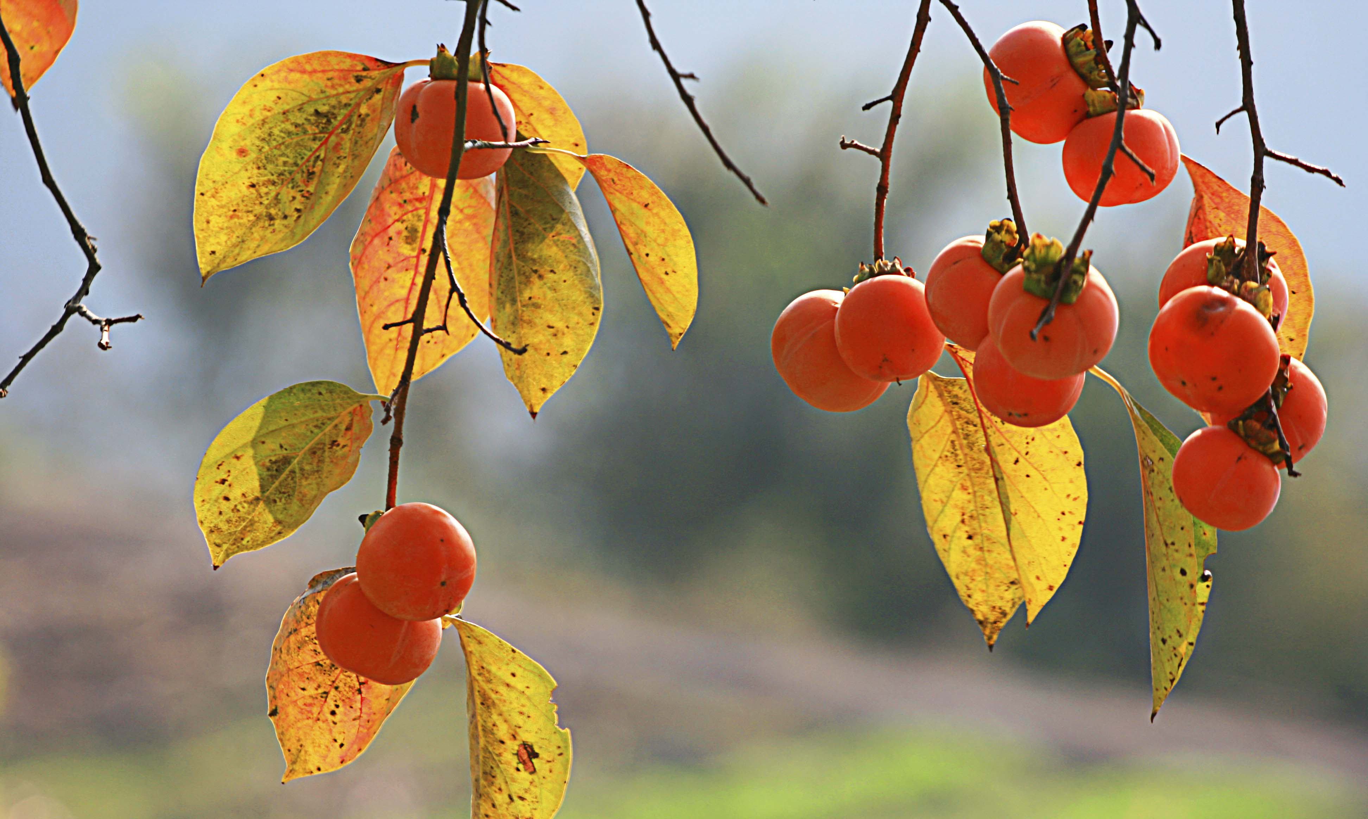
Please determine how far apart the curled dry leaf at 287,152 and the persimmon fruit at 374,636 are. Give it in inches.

about 8.9 inches

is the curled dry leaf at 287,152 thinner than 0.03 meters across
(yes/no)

no

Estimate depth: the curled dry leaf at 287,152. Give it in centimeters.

about 66.6 centimeters

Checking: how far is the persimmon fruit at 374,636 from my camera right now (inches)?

about 24.4 inches

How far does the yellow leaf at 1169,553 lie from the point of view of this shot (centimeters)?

about 61.0 centimeters

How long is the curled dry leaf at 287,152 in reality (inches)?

about 5.0 inches

